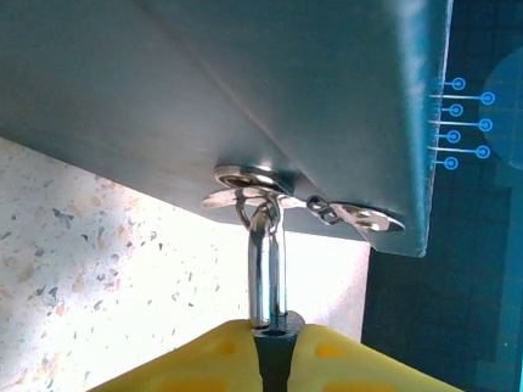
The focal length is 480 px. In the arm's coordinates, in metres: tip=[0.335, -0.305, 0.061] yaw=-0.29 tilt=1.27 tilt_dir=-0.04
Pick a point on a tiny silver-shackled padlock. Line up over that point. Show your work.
Tiny silver-shackled padlock: pixel (266, 264)
Going straight down, the gripper lands at: (71, 310)
Error right in the image ≈ 0.002 m
Error up in the image ≈ 0.017 m
Image right, in the arm's axes = (cos(yaw), sin(yaw)) = (cos(-0.29), sin(-0.29)) = (0.958, -0.286)
Image up, in the arm's axes = (-sin(yaw), cos(yaw)) = (0.286, 0.958)
Move = error right × image right + error up × image up = 0.002 × (0.958, -0.286) + 0.017 × (0.286, 0.958) = (0.007, 0.016) m
New position = tip + move = (0.335, -0.305) + (0.007, 0.016) = (0.342, -0.289) m
Length of the move = √(0.007² + 0.016²) = 0.017 m
Lined up already (within 0.02 m)? 0.017 < 0.02, so yes
